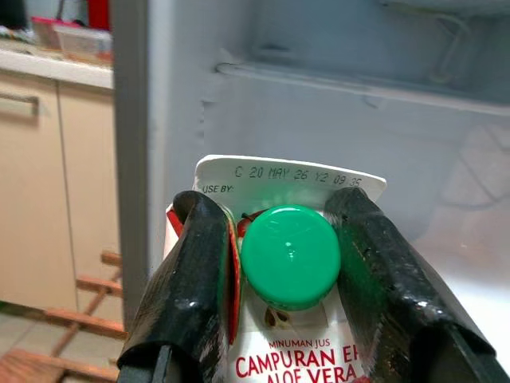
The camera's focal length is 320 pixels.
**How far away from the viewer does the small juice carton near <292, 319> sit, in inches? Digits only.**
3.6

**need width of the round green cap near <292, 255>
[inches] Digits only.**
1.0

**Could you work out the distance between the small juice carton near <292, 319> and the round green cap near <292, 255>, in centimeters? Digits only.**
2.2

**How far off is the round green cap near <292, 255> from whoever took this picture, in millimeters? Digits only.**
84

